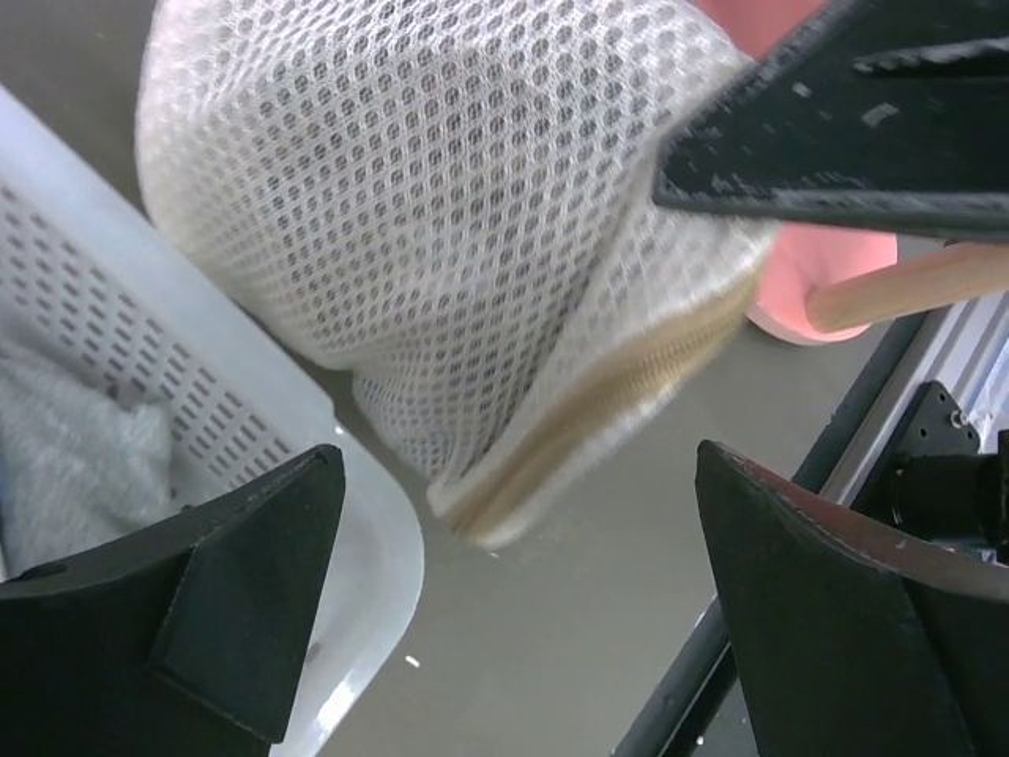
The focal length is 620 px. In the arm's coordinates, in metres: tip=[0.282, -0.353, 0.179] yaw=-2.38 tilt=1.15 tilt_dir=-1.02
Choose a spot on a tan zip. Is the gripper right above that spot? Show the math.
Tan zip: pixel (632, 377)
Where the gripper would land: (516, 458)
Error right in the image ≈ 0.010 m
Error up in the image ≈ 0.014 m
Image right, in the arm's axes = (cos(yaw), sin(yaw)) = (cos(-2.38), sin(-2.38)) = (-0.724, -0.690)
Image up, in the arm's axes = (-sin(yaw), cos(yaw)) = (0.690, -0.724)
Move = error right · image right + error up · image up = 0.010 · (-0.724, -0.690) + 0.014 · (0.690, -0.724) = (0.002, -0.017) m
Goal = tip + move = (0.282, -0.353) + (0.002, -0.017) = (0.284, -0.370) m
Distance to move = √(0.002² + (-0.017)²) = 0.017 m
Lined up (within 0.02 m)? 0.017 < 0.02, so yes
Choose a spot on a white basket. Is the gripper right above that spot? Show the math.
White basket: pixel (100, 295)
Where the gripper would land: (516, 458)
Error right in the image ≈ -0.105 m
Error up in the image ≈ 0.052 m
Image right, in the arm's axes = (cos(yaw), sin(yaw)) = (cos(-2.38), sin(-2.38)) = (-0.724, -0.690)
Image up, in the arm's axes = (-sin(yaw), cos(yaw)) = (0.690, -0.724)
Move = error right · image right + error up · image up = -0.105 · (-0.724, -0.690) + 0.052 · (0.690, -0.724) = (0.112, 0.035) m
Goal = tip + move = (0.282, -0.353) + (0.112, 0.035) = (0.394, -0.318) m
Distance to move = √(0.112² + 0.035²) = 0.117 m
Lined up (within 0.02 m)? 0.117 ≥ 0.02, so no
